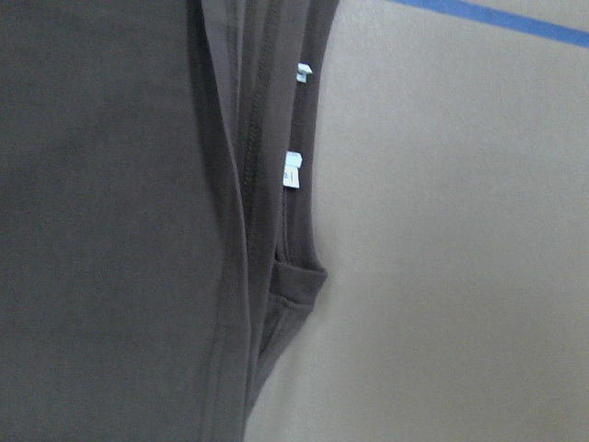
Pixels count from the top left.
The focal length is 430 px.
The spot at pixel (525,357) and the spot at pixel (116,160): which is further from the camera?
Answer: The spot at pixel (525,357)
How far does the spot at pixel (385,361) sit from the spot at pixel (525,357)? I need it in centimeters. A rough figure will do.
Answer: About 9 centimeters
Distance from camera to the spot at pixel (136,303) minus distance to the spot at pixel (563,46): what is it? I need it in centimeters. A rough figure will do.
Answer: About -5 centimeters
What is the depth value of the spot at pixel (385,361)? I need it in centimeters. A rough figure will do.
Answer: About 24 centimeters
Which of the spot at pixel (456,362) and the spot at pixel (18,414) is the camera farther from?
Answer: The spot at pixel (456,362)
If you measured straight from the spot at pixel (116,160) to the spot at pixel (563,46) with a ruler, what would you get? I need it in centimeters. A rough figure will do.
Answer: About 28 centimeters
